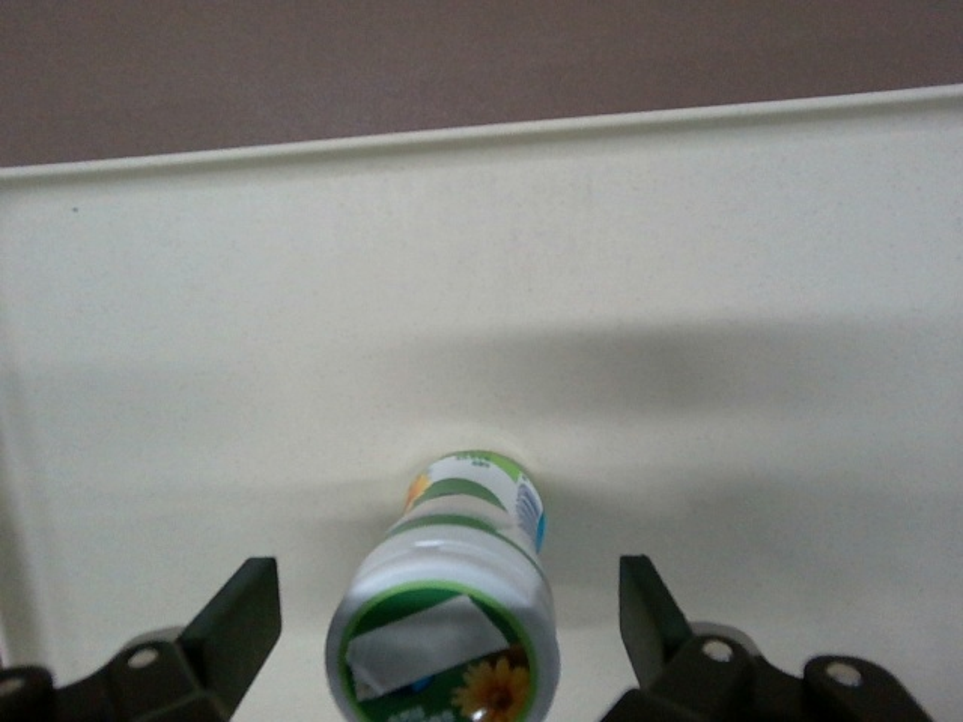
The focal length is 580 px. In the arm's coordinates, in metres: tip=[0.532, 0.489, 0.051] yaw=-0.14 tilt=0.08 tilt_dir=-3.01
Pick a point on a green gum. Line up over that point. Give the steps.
Green gum: pixel (446, 615)
Where the gripper would land: (452, 560)
Error right in the picture ≈ 0.003 m
Error up in the picture ≈ 0.005 m (measured in the arm's xy plane; from this camera angle, the point appears below the landing spot)
Picture right, in the arm's axes = (cos(yaw), sin(yaw)) = (cos(-0.14), sin(-0.14)) = (0.990, -0.140)
Picture up, in the arm's axes = (-sin(yaw), cos(yaw)) = (0.140, 0.990)
Move = error right × picture right + error up × picture up = 0.003 × (0.990, -0.140) + 0.005 × (0.140, 0.990) = (0.004, 0.005) m
New position = tip + move = (0.532, 0.489) + (0.004, 0.005) = (0.536, 0.494) m
Length of the move = √(0.004² + 0.005²) = 0.006 m
Lined up before moving (within 0.02 m)? 0.006 < 0.02, so yes
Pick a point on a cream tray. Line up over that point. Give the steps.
Cream tray: pixel (677, 301)
Where the gripper would land: (452, 560)
Error right in the picture ≈ 0.071 m
Error up in the picture ≈ 0.065 m
Picture right, in the arm's axes = (cos(yaw), sin(yaw)) = (cos(-0.14), sin(-0.14)) = (0.990, -0.140)
Picture up, in the arm's axes = (-sin(yaw), cos(yaw)) = (0.140, 0.990)
Move = error right × picture right + error up × picture up = 0.071 × (0.990, -0.140) + 0.065 × (0.140, 0.990) = (0.079, 0.054) m
New position = tip + move = (0.532, 0.489) + (0.079, 0.054) = (0.611, 0.543) m
Length of the move = √(0.079² + 0.054²) = 0.096 m
Lined up before moving (within 0.02 m)? 0.096 ≥ 0.02, so no
